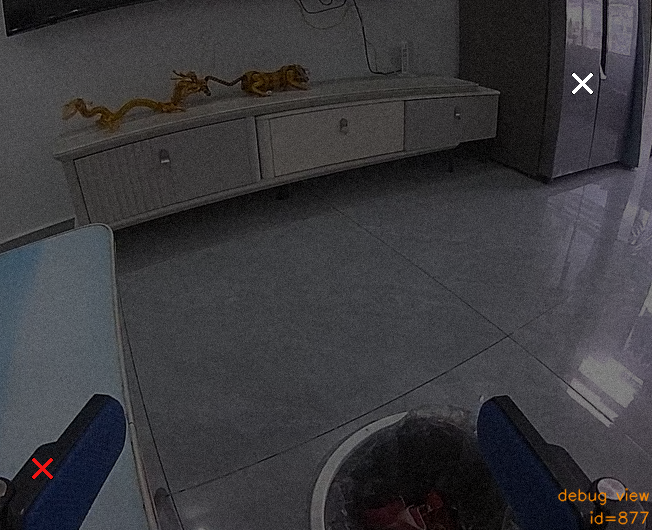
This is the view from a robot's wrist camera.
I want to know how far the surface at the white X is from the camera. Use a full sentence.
By my estimate, the surface at the white X is 153.6 cm from the camera.
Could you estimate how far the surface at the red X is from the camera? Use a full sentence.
The range from the camera to the surface at the red X is 6.5 cm.
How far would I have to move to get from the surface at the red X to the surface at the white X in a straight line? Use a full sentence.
As the crow flies, the surface at the red X to the surface at the white X is 210.6 cm.
